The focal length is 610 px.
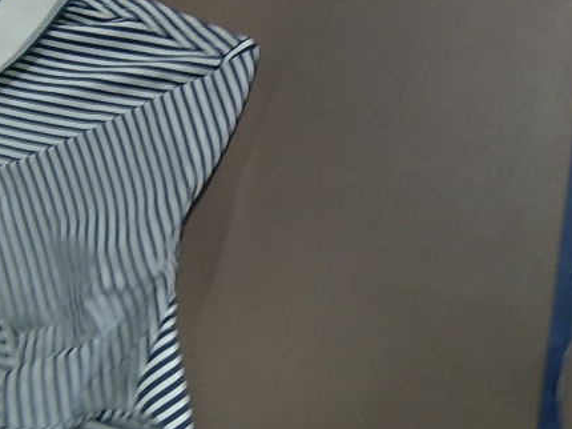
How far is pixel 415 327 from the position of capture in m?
0.292

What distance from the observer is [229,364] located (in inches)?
11.86

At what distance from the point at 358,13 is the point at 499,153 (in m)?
0.109

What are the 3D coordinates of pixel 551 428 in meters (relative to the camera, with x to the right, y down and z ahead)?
(0.116, 0.093, 0.270)

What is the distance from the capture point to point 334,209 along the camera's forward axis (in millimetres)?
316

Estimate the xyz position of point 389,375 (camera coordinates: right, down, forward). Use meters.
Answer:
(0.048, 0.075, 0.287)

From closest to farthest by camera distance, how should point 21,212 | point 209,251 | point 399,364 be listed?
1. point 399,364
2. point 209,251
3. point 21,212

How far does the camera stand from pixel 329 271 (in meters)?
0.307

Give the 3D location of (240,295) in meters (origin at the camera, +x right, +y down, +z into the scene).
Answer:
(-0.023, 0.041, 0.311)

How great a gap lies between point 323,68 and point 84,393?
214 millimetres

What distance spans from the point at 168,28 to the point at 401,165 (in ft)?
0.526

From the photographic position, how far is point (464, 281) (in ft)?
0.966

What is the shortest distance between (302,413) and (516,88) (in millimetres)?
193

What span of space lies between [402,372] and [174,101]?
0.192m

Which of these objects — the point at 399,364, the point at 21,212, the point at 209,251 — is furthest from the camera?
the point at 21,212

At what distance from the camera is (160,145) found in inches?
13.51

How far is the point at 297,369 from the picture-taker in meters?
0.295

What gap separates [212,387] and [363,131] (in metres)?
0.152

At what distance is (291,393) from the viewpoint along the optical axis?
29.2 centimetres

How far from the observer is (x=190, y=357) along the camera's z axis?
0.305 metres

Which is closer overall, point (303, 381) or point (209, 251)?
point (303, 381)

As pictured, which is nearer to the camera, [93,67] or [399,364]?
[399,364]

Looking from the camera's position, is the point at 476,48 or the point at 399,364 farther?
the point at 476,48
